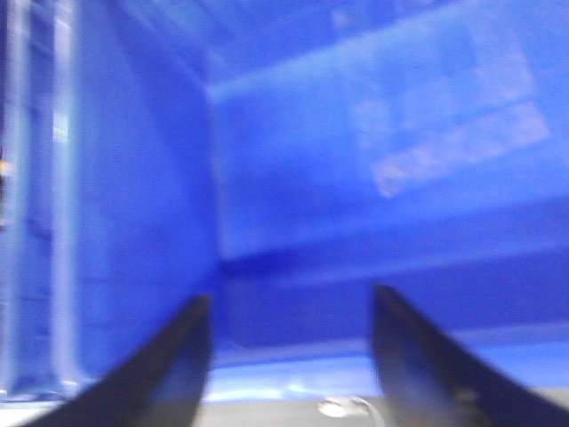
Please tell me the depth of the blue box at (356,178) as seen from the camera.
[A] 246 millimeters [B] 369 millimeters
[B]
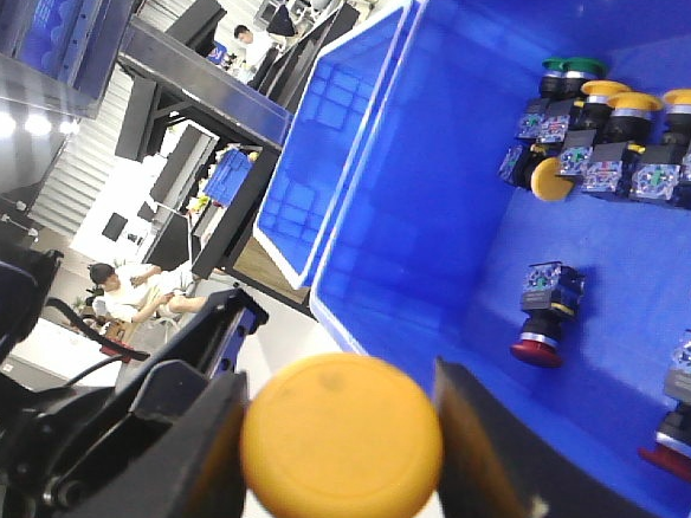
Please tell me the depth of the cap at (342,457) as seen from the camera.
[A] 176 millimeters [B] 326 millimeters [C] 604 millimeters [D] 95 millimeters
[D]
